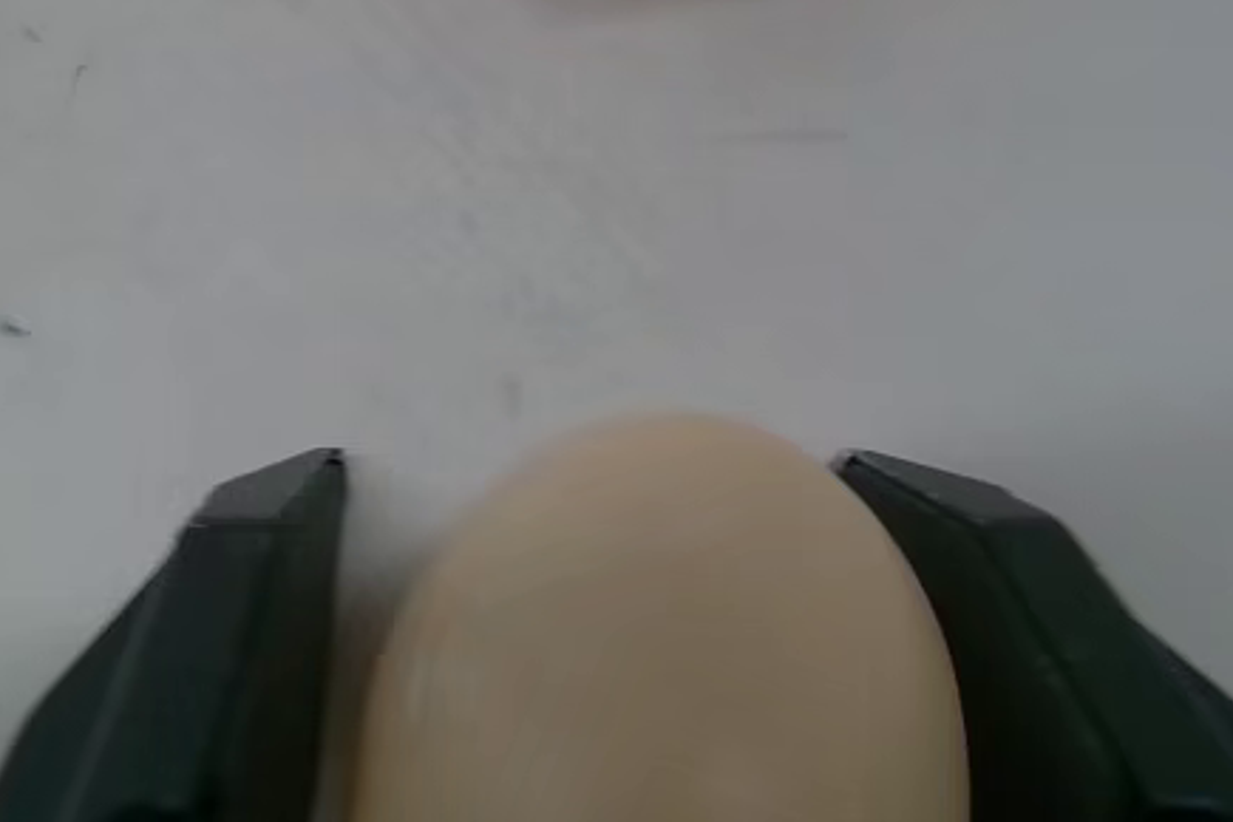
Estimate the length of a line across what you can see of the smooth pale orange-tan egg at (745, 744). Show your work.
Real size ≈ 4.0 cm
Endpoints: (364, 744), (962, 744)
Apparent size = 962 - 364 = 598 px
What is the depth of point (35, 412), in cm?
10.1
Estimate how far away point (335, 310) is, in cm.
10.5
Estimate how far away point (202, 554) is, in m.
0.08
